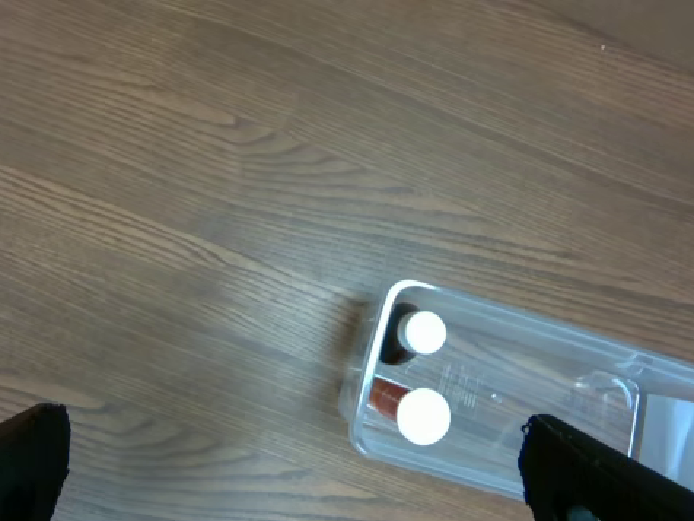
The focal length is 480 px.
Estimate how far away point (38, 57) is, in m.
0.435
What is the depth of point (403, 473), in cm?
42.6
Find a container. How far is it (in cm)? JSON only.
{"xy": [519, 365], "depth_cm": 45.5}
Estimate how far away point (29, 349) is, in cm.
39.9
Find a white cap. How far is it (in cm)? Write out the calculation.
Location: (423, 413)
Opposite edges: (423, 388), (423, 444)
Span in the image = 444 - 388 = 56 px
Real span ≈ 3.4 cm
Depth = focal length · real span / span in the image = 480 · 3.4 / 56 = 29.1 cm
